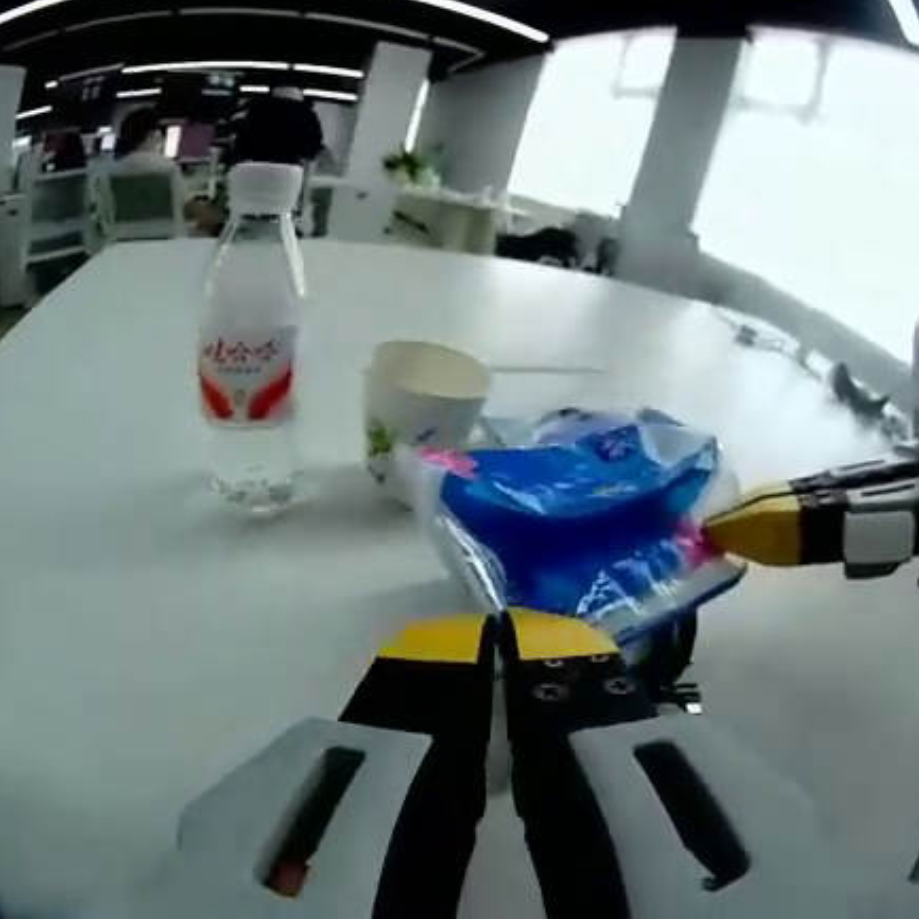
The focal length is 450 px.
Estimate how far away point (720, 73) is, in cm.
202.2
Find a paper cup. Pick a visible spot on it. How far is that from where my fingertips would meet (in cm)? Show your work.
Where the fingertips would meet: at (476, 595), depth ≈ 12.4 cm
Paper cup: at (431, 408), depth ≈ 22.0 cm
Forward = object depth - fingertip depth = 22.0 - 12.4 = 9.6 cm
Right of the fingertips ≈ -2.4 cm
Down from the fingertips ≈ -5.7 cm
Distance = √(forward² + right² + down²) = √(9.6² + (-2.4)² + (-5.7)²) = 11.4 cm
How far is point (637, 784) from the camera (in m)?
0.045
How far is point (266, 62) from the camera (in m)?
3.676
